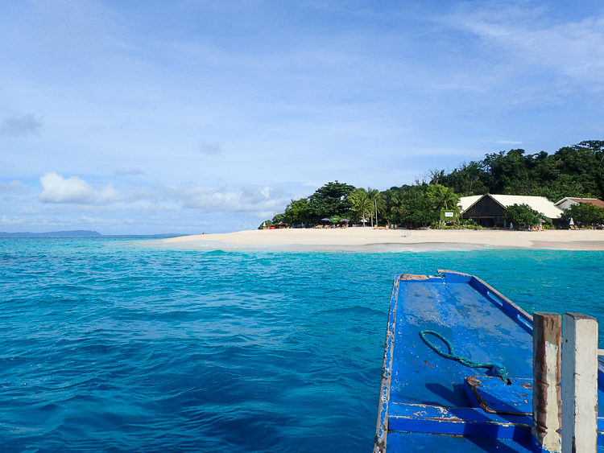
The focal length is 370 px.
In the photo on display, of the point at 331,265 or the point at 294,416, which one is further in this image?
the point at 331,265

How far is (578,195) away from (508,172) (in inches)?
485

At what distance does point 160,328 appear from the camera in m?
8.33

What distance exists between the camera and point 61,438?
4.21m

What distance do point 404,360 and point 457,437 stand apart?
1.09 meters

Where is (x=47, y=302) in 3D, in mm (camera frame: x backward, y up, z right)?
(-11492, -2352, -7919)

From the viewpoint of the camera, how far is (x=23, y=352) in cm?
688

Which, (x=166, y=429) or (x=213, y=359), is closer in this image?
(x=166, y=429)

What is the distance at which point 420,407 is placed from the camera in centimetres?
266

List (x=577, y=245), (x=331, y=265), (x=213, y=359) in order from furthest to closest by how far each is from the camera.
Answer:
(x=577, y=245)
(x=331, y=265)
(x=213, y=359)

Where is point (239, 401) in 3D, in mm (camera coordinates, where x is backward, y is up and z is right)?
(-4961, -2344, -837)

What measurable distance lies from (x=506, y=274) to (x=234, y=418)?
46.7 feet

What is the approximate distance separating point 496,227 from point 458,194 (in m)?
18.5

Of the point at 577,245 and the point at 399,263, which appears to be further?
the point at 577,245

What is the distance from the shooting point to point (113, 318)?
9.33 m

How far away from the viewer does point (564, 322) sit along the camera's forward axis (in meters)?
1.90

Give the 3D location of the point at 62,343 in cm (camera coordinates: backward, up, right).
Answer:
(-731, -232, -474)

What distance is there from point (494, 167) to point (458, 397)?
2744 inches

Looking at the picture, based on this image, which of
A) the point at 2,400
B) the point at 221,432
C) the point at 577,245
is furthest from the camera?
the point at 577,245

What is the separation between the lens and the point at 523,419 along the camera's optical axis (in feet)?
8.26

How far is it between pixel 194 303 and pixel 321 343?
510 centimetres

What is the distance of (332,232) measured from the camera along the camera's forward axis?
42469 millimetres

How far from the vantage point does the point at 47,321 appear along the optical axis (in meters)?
9.12
